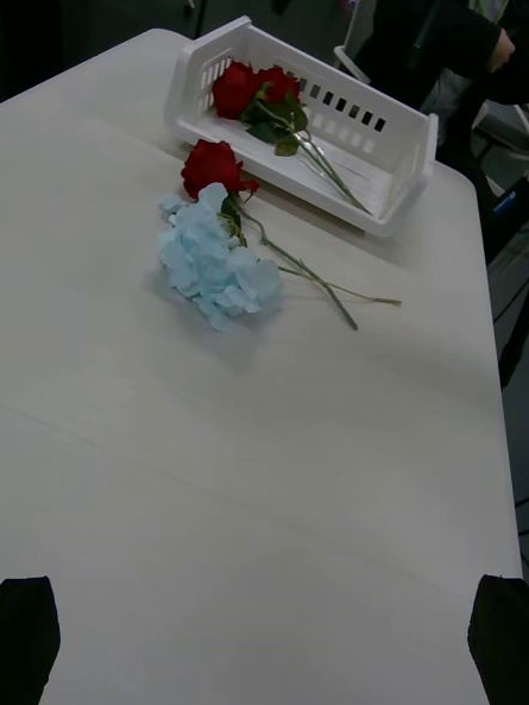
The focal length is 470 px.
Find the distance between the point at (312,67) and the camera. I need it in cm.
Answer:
The depth is 77.3 cm.
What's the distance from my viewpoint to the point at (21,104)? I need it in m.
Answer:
Its depth is about 0.608 m.
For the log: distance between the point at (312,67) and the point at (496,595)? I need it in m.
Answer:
They're about 0.858 m apart.
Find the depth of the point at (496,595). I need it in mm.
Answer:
Around 94 mm.
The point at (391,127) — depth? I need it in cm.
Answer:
Depth: 79.7 cm.
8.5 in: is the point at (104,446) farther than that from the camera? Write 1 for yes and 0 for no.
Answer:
1
